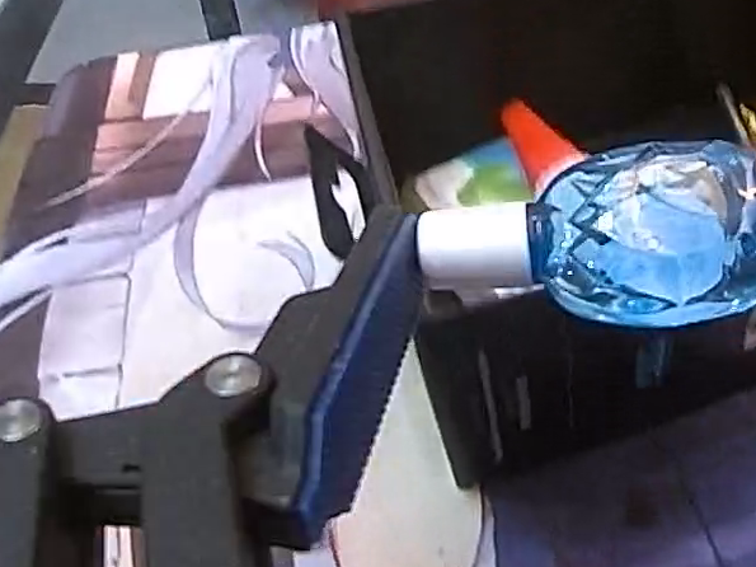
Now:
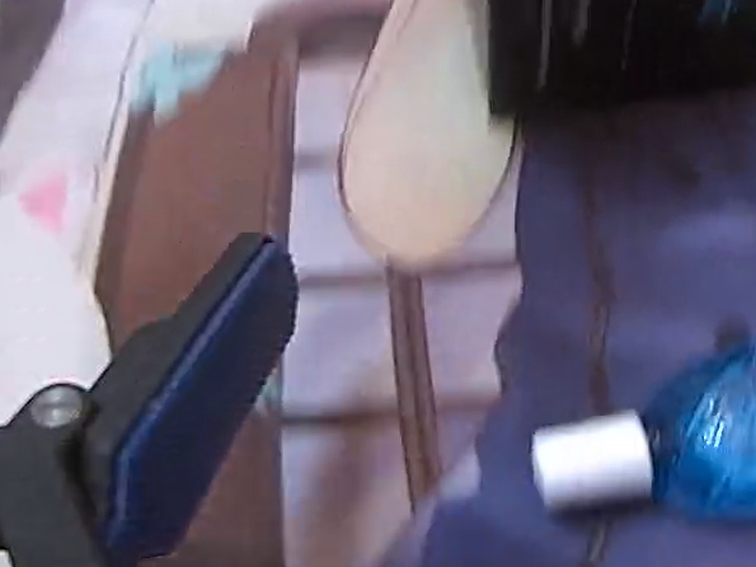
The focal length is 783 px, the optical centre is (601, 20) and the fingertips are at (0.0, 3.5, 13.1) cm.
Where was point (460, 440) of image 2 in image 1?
out of view
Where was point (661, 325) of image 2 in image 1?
out of view
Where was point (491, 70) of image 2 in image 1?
[452, 461]
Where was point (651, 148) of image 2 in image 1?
[607, 493]
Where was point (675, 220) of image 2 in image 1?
[639, 558]
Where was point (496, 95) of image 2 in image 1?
[460, 472]
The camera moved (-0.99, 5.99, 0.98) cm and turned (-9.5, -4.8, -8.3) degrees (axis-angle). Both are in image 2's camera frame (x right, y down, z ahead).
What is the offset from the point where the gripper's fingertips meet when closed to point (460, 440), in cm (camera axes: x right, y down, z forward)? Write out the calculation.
Same point in image 1: out of view, so can't triangulate
Depth ≈ 12.2 cm
Right of the camera ≈ -2.5 cm
Down from the camera ≈ 7.4 cm
Offset = (right, down, depth) - fingertips = (-2.5, 7.4, 12.2) - (0.0, 3.5, 13.1) = (-2.5, 3.9, -0.9) cm
Between the fingers? no
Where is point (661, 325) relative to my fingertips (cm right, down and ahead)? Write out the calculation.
Same point in image 1: out of view, so can't triangulate
Depth ≈ 14.5 cm
Right of the camera ≈ 1.2 cm
Down from the camera ≈ 6.0 cm
Offset = (right, down, depth) - fingertips = (1.2, 6.0, 14.5) - (0.0, 3.5, 13.1) = (1.2, 2.5, 1.4) cm
Between the fingers? no
